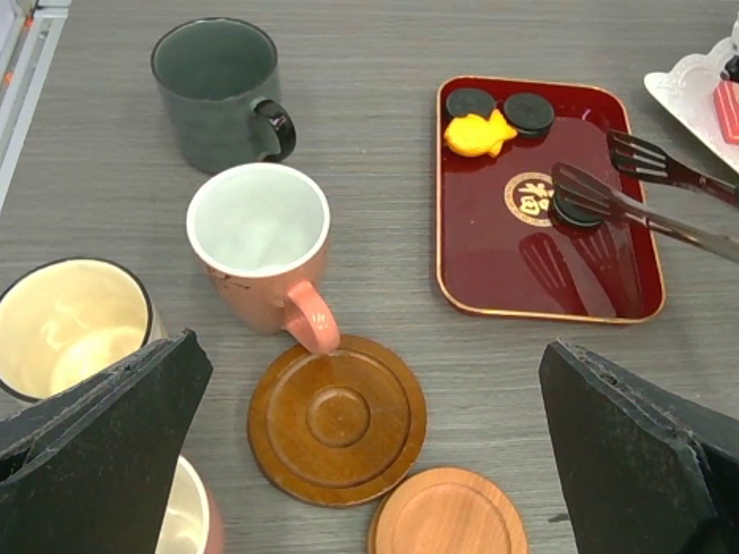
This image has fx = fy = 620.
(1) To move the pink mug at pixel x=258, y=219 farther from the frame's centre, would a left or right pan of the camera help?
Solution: Right.
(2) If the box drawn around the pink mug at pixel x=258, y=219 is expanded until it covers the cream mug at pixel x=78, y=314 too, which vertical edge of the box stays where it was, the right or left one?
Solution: Right.
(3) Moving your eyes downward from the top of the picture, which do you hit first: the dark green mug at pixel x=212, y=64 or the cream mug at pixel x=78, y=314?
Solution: The dark green mug.
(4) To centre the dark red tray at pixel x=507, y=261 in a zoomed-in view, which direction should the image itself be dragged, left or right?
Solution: Left.
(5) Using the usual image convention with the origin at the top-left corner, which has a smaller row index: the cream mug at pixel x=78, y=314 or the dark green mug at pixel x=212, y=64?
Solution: The dark green mug.
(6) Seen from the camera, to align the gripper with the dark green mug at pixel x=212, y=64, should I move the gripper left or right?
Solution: Left.
